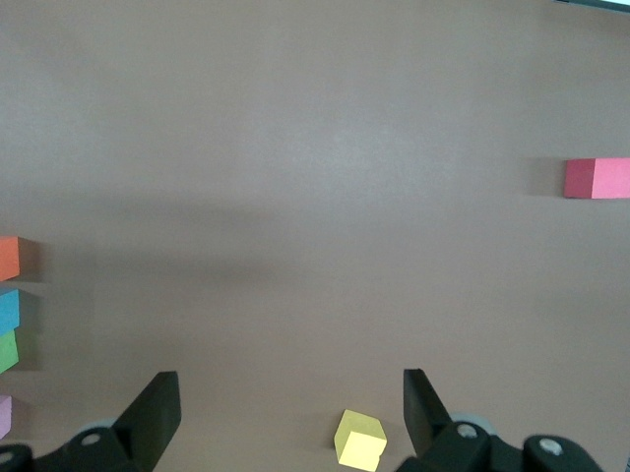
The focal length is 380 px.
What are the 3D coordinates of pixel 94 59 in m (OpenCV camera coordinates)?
(-0.315, -0.252, 0.534)

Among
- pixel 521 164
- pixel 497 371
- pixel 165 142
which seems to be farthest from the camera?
pixel 497 371

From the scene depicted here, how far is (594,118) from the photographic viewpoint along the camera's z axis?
598mm

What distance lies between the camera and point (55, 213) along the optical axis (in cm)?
56.2

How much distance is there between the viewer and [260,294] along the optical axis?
1.977 ft

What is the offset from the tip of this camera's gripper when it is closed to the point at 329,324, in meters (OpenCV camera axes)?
(0.030, 0.081, 0.455)

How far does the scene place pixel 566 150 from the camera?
603 mm

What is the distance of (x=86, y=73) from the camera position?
1.758 feet

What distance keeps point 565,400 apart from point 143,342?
0.733 meters

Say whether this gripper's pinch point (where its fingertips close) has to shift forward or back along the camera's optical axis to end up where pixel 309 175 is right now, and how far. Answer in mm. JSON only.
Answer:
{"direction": "forward", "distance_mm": 417}

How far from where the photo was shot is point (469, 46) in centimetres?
57.0

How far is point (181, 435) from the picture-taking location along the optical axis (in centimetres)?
62.9

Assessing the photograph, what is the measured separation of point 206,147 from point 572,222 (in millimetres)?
598

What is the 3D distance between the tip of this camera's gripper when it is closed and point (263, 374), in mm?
494

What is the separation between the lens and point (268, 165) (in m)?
0.574

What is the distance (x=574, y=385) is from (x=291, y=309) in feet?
1.713

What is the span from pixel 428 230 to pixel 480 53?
27.9 centimetres

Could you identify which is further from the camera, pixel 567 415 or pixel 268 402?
pixel 567 415

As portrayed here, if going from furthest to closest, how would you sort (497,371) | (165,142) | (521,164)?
(497,371) → (521,164) → (165,142)

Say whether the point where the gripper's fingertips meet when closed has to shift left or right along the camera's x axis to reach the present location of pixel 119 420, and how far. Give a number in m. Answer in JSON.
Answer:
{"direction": "left", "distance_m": 0.048}

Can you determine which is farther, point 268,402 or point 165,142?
point 268,402

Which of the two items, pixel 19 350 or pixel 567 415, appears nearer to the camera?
pixel 19 350

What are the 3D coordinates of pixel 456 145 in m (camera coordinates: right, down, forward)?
(0.216, -0.144, 0.590)

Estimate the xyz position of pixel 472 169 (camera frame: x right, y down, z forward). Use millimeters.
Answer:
(243, -107, 597)

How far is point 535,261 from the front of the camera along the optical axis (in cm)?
62.8

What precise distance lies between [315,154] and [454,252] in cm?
27.2

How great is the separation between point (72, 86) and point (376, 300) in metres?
0.553
